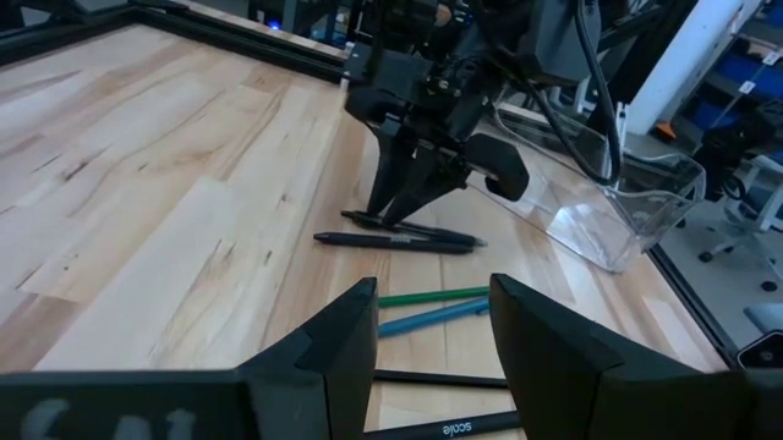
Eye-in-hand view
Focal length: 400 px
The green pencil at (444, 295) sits 213mm from the gripper's fingertips.
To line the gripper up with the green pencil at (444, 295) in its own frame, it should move 29mm to the right and 106mm down.
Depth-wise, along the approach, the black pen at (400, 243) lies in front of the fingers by 226mm.
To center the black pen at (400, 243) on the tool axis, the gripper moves 6mm to the left and 80mm down.
